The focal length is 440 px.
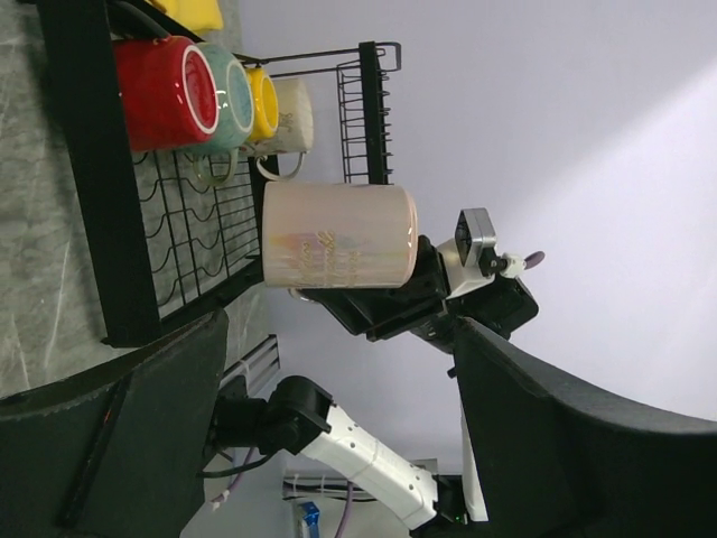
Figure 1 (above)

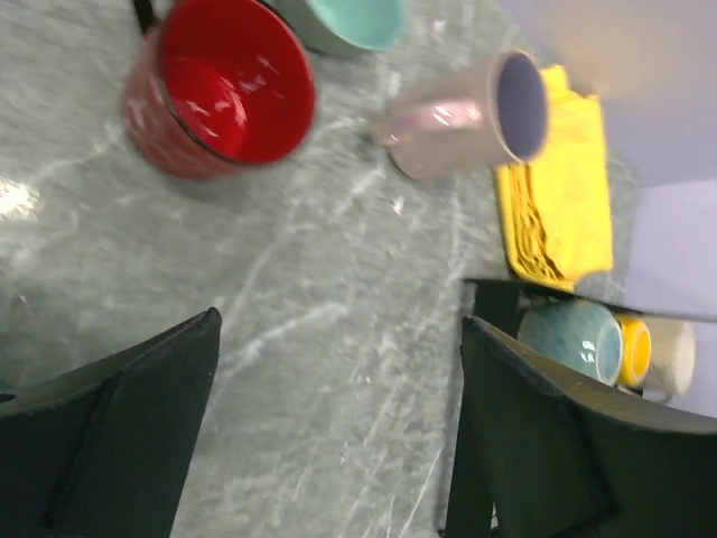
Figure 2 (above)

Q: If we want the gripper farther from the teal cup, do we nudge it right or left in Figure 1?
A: right
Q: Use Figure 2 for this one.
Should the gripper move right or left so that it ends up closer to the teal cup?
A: right
